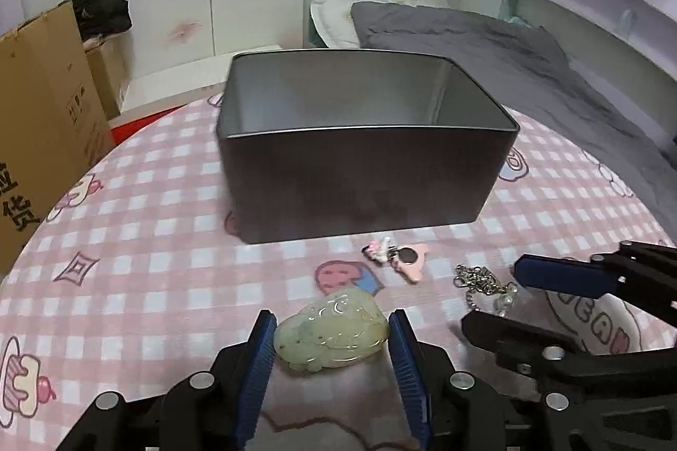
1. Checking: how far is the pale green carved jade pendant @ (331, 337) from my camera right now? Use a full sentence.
From where the picture was taken, the pale green carved jade pendant @ (331, 337) is about 0.11 m away.
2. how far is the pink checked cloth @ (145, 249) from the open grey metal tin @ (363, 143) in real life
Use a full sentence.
The real-world distance between the open grey metal tin @ (363, 143) and the pink checked cloth @ (145, 249) is approximately 0.13 m.
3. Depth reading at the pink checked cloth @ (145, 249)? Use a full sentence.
Seen from the camera, the pink checked cloth @ (145, 249) lies at a depth of 0.16 m.
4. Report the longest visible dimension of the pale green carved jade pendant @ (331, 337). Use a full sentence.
Measured end to end, the pale green carved jade pendant @ (331, 337) is approximately 0.04 m.
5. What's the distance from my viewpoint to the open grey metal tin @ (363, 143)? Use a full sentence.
The z-distance from the camera to the open grey metal tin @ (363, 143) is 0.13 m.
